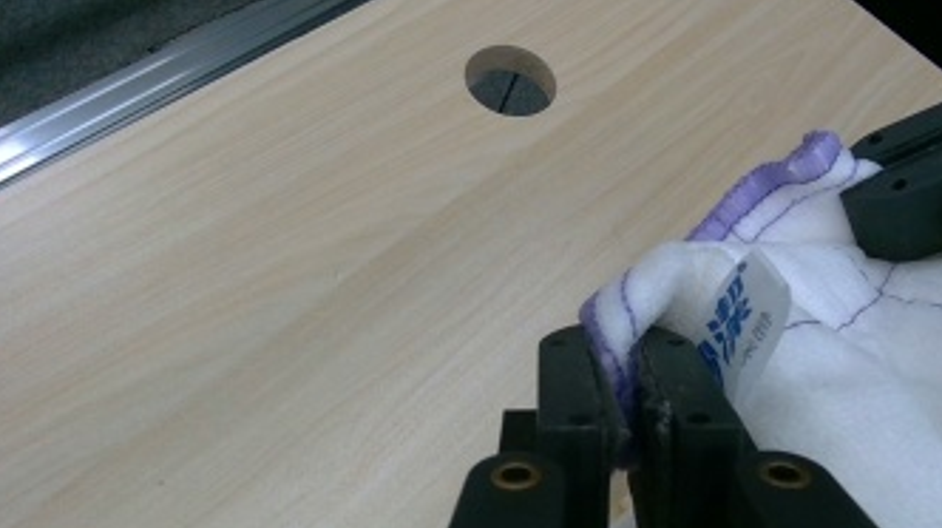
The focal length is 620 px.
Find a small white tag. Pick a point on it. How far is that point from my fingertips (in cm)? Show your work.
Where the fingertips would meet: pixel (614, 373), depth ≈ 11.4 cm
Small white tag: pixel (747, 308), depth ≈ 9.5 cm
Forward = object depth − fingertip depth = 9.5 − 11.4 = -1.9 cm
Right of the fingertips ≈ 1.9 cm
Down from the fingertips ≈ -1.1 cm
Distance = √(forward² + right² + down²) = √((-1.9)² + 1.9² + (-1.1)²) = 2.9 cm
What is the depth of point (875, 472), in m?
0.091
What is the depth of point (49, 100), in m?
0.963
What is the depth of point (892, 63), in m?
0.404
